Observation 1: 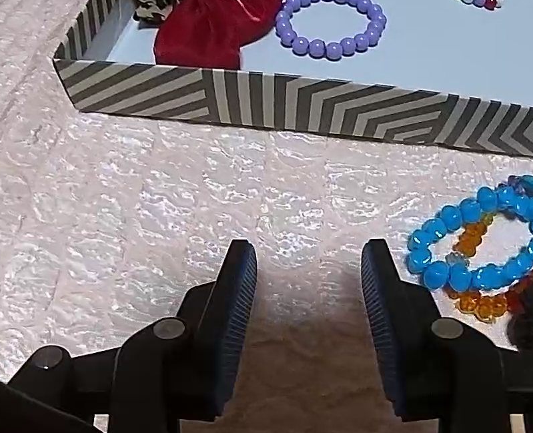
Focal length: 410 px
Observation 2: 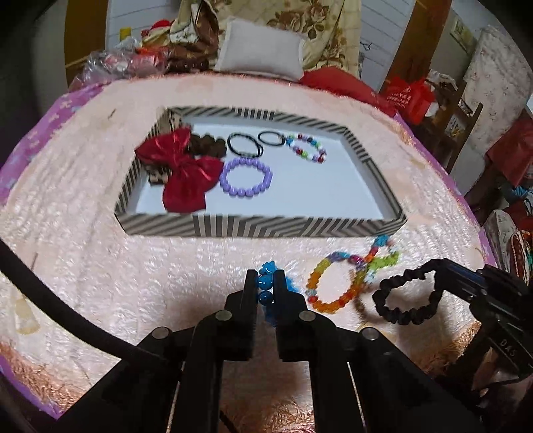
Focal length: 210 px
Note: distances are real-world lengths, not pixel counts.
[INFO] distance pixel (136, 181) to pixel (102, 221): 6.1 centimeters.
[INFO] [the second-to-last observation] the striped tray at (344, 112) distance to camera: 16.8 centimeters.
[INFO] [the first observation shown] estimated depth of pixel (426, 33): 22.2 centimeters.
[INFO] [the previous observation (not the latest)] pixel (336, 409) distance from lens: 13.4 centimeters.
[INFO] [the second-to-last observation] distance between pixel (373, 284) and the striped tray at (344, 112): 9.1 centimeters.
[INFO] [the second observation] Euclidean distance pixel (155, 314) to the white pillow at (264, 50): 101.7 centimeters.
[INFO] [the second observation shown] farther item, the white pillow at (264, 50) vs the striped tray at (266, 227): The white pillow.
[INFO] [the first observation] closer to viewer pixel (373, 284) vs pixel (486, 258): Pixel (373, 284).
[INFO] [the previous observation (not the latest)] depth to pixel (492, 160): 18.0 centimeters.
